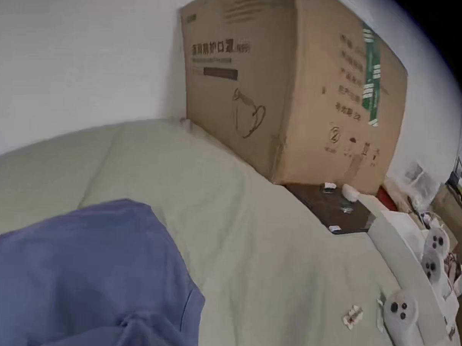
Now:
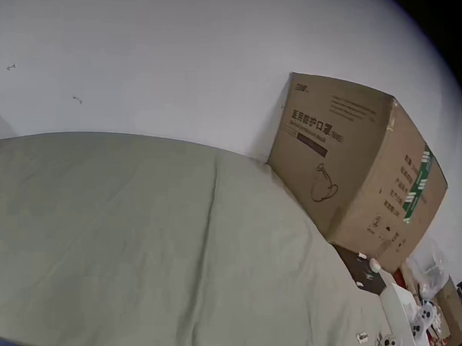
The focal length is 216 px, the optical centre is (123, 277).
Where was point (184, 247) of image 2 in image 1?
[25, 282]
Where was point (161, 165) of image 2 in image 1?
[41, 171]
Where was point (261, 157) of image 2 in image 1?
[177, 113]
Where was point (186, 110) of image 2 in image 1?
[75, 97]
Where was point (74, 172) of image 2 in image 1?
out of view
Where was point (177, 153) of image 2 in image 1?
[68, 147]
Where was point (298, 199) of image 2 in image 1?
[227, 143]
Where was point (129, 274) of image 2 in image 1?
out of view
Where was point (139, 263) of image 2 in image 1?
out of view
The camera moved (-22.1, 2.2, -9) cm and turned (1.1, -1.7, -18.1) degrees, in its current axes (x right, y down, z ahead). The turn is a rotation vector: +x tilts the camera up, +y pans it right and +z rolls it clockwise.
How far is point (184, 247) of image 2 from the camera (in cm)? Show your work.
Same point in image 1: (25, 282)
Lens distortion: too large to triangulate
Estimated depth ≈ 35.9 cm
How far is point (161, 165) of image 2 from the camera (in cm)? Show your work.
Same point in image 1: (41, 171)
Lens distortion: too large to triangulate
Estimated depth ≈ 59.6 cm
